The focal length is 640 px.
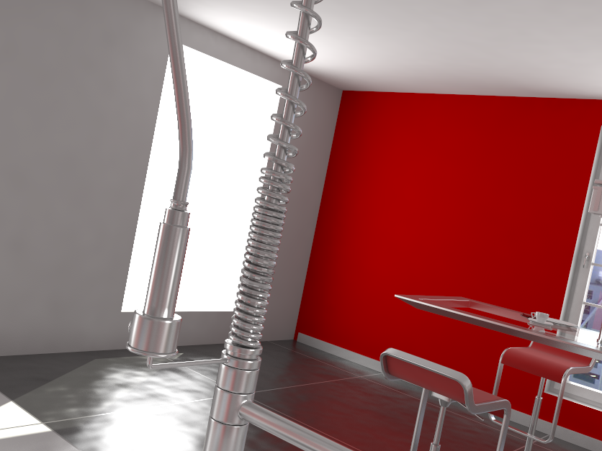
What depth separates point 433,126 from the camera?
5.83m

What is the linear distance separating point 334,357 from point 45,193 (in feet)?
10.3

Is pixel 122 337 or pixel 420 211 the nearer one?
pixel 122 337

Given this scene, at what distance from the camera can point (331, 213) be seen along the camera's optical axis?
6441mm

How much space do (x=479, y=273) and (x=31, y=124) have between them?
3.67 metres

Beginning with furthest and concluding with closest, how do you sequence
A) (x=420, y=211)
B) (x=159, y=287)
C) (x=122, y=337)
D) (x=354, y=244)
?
(x=354, y=244), (x=420, y=211), (x=122, y=337), (x=159, y=287)

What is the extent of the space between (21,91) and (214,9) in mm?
1435

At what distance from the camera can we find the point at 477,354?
5.37 m

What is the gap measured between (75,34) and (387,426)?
11.0ft

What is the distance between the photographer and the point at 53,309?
173 inches

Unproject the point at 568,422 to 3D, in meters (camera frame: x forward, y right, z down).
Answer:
(4.87, 2.02, 1.49)

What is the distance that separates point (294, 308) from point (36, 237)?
295cm

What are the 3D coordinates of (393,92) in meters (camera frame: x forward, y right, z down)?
(6.13, 0.88, -1.27)

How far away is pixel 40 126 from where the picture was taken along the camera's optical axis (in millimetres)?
4118

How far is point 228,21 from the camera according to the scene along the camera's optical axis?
473 cm

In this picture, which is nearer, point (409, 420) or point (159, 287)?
point (159, 287)

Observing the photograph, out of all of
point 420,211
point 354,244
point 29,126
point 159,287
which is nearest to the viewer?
point 159,287

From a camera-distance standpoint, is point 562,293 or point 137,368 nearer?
point 137,368

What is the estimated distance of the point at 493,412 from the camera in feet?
8.81

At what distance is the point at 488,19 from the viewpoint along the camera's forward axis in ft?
12.1

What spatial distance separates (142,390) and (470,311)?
2145 millimetres

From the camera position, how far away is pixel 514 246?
17.3 ft

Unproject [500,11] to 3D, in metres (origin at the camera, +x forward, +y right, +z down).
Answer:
(3.52, 1.08, -1.17)
